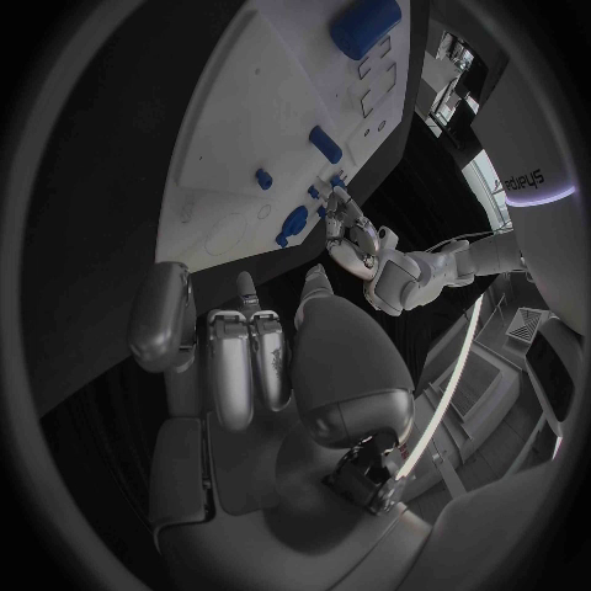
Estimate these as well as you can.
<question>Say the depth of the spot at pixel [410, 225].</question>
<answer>Somewhere near 1143mm.</answer>
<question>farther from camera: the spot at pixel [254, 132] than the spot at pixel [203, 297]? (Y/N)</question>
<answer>N</answer>
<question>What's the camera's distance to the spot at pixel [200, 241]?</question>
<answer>Estimated at 173mm.</answer>
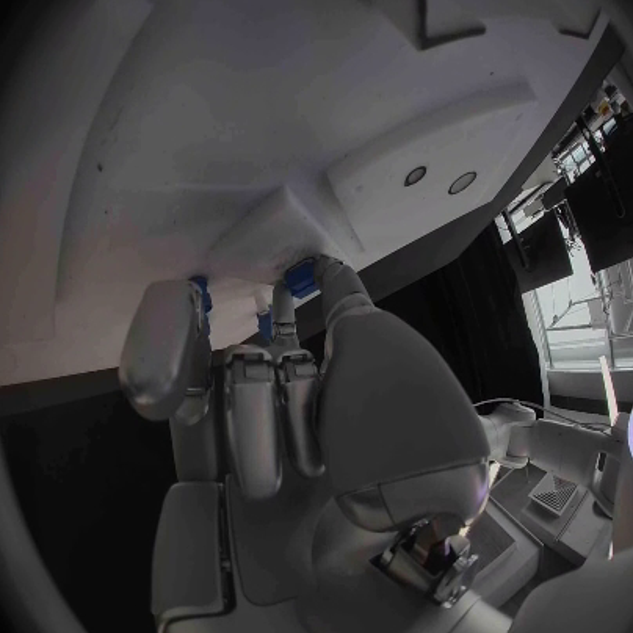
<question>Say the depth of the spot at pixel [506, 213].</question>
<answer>Somewhere near 1042mm.</answer>
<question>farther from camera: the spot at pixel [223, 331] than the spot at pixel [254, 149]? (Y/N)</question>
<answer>Y</answer>
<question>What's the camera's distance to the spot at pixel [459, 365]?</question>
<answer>Estimated at 1131mm.</answer>
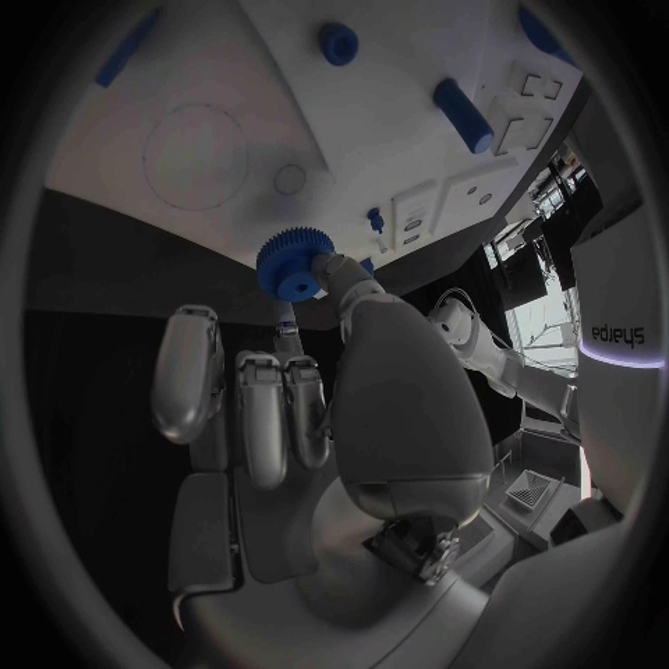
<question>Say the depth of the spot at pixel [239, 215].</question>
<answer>Somewhere near 122mm.</answer>
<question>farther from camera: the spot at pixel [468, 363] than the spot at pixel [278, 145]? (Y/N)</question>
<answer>Y</answer>
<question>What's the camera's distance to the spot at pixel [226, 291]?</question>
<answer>Estimated at 220mm.</answer>
